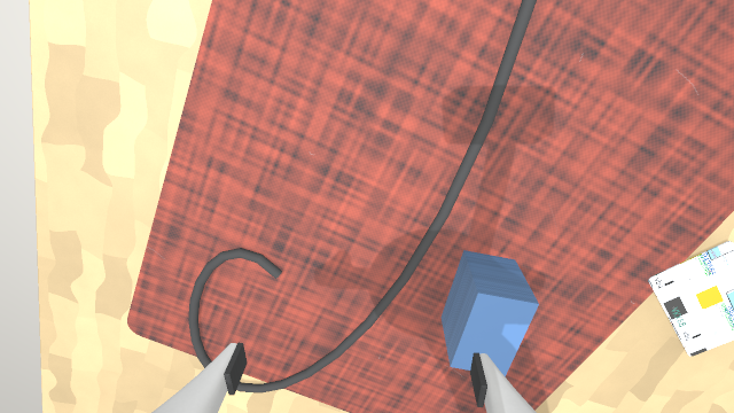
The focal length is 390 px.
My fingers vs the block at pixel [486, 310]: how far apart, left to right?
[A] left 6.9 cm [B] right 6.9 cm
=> B
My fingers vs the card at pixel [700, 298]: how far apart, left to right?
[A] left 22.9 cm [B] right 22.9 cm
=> B
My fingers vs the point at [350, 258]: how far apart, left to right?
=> Left 1.5 cm
